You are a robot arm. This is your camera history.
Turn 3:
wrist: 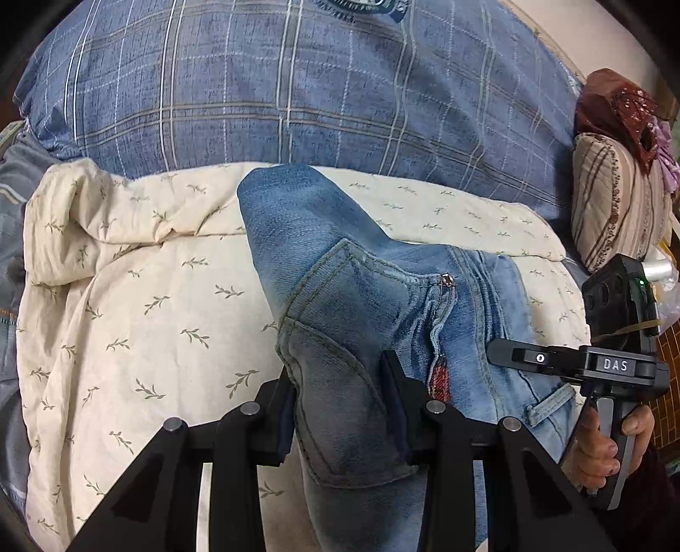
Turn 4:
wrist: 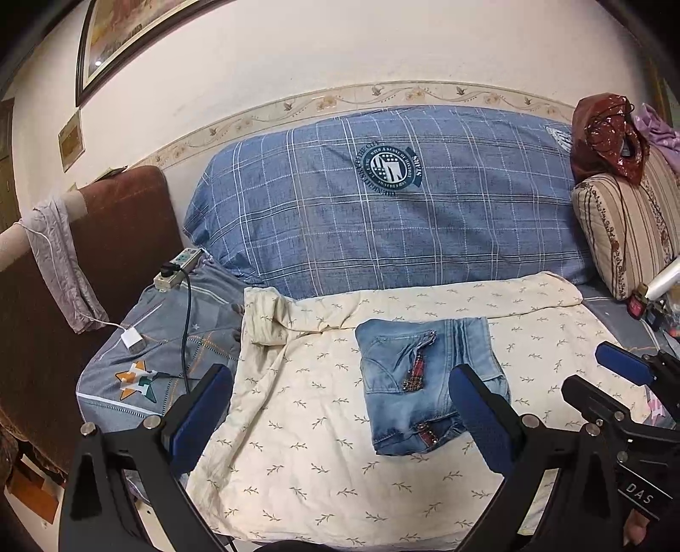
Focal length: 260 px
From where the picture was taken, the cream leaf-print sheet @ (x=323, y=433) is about 0.35 m away.
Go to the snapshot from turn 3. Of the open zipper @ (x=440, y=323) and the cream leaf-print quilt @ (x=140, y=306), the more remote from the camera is the cream leaf-print quilt.
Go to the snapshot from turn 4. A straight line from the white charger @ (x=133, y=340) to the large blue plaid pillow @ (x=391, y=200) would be 0.64 m long.
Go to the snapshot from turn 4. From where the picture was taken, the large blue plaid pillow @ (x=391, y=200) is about 0.58 m away.
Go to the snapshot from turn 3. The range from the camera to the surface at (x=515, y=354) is 0.14 m.
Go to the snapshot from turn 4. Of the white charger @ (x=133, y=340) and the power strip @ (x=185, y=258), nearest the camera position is the white charger.
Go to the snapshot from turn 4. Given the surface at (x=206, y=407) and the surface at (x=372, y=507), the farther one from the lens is the surface at (x=372, y=507).
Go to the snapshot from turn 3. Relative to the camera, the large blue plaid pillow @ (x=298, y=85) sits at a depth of 0.24 m.
